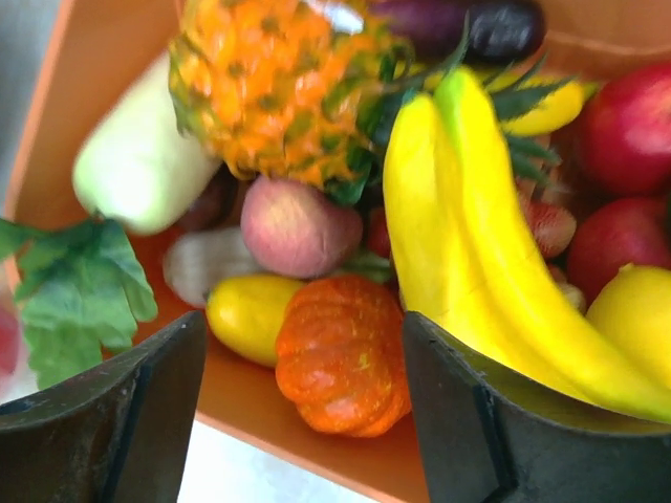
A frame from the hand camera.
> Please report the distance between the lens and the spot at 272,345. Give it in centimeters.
25.2 centimetres.
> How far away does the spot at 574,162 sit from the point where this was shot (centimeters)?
29.2 centimetres.
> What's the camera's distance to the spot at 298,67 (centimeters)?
18.1 centimetres.
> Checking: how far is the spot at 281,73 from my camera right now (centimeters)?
18.1 centimetres.
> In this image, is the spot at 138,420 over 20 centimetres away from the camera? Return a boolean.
False
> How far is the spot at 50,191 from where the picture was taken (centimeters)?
24.2 centimetres.
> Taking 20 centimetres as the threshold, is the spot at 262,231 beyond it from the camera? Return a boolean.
True
